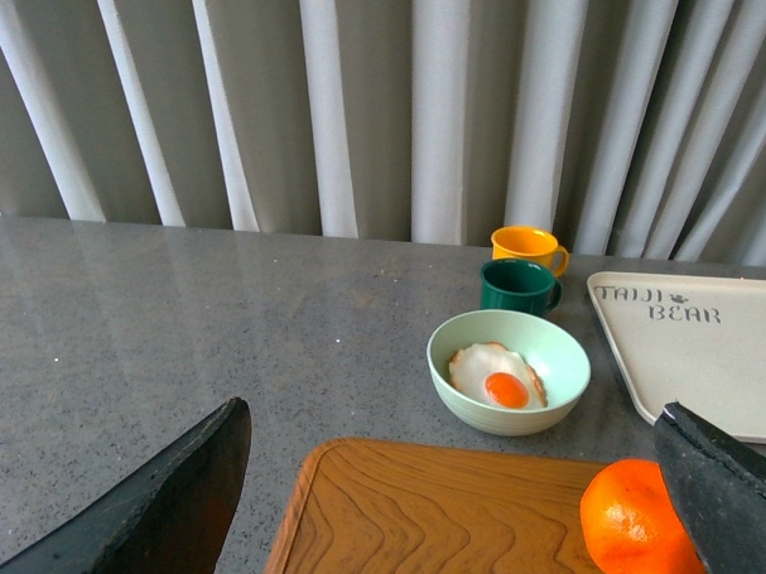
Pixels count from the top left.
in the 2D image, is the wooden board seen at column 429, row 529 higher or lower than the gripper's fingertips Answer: lower
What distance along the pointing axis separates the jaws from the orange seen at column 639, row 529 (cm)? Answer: approximately 9.3 cm
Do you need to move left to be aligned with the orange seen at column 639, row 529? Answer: nope
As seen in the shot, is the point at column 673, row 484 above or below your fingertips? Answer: below
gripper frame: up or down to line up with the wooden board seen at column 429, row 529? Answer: down
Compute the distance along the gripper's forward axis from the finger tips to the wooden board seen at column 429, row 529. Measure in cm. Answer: approximately 12.7 cm
